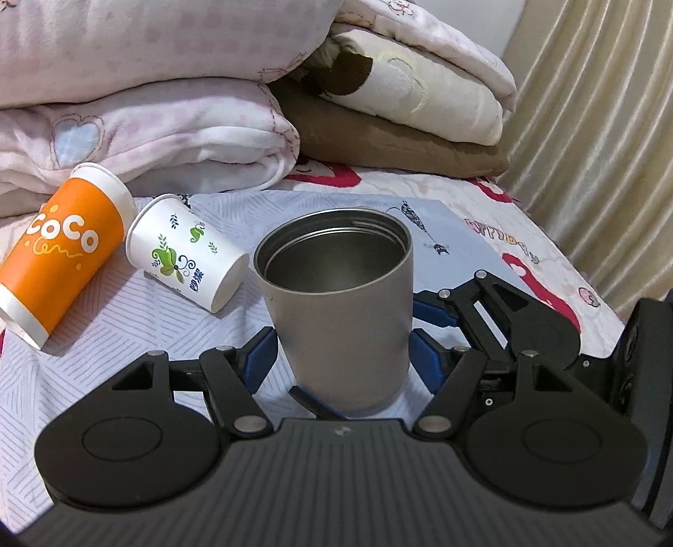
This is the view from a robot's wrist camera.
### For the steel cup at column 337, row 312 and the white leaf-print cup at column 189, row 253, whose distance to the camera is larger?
The white leaf-print cup lies farther out.

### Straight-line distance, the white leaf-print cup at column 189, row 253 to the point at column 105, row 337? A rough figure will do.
Around 4 in, point to point.

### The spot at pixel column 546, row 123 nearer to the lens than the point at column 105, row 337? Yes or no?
no

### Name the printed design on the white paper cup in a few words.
Green leafy swirls and dark characters

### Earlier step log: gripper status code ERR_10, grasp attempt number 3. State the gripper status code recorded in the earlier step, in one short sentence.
The gripper status code was ERR_10.

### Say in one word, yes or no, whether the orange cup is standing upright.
No

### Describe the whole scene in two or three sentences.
A black gripper with blue finger pads is closed around a metal cup above a bed. Two paper cups, one orange and one white, lie to the left on a light patterned cloth. Folded blankets are stacked behind them, and a beige curtain hangs on the right.

